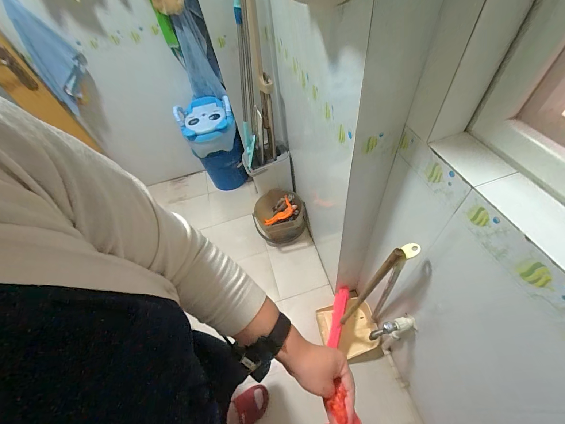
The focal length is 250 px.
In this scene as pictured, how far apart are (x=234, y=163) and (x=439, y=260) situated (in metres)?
1.261

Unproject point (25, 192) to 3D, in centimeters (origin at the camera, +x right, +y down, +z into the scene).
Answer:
(-17.1, -1.3, 16.7)

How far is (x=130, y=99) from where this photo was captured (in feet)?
4.797

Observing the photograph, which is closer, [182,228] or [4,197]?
[4,197]

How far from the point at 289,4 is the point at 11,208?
66.2cm

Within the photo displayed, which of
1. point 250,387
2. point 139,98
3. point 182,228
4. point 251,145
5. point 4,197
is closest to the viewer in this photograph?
point 4,197

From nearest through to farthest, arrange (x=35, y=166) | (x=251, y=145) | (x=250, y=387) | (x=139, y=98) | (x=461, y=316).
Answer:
(x=35, y=166) < (x=461, y=316) < (x=250, y=387) < (x=251, y=145) < (x=139, y=98)

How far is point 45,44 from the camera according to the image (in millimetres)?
1239

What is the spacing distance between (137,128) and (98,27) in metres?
0.512

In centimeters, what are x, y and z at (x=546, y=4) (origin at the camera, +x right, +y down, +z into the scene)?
(32.0, -25.0, 30.4)

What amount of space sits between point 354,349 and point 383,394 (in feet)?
0.599

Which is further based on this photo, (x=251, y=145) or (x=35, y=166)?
(x=251, y=145)

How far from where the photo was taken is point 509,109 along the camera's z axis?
0.376m

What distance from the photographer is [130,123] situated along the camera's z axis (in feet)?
5.110

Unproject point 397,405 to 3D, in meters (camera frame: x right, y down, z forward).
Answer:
(0.441, 0.742, 0.962)

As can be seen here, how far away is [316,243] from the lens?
58.30 inches

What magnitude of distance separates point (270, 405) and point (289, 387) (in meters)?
0.104

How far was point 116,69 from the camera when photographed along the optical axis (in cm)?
136.3

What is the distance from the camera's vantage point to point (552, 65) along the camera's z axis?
13.09 inches

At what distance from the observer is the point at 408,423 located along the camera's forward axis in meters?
0.920

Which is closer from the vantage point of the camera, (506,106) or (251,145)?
(506,106)

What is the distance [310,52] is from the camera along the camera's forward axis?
0.938m

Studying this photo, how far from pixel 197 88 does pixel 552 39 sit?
1.565 metres
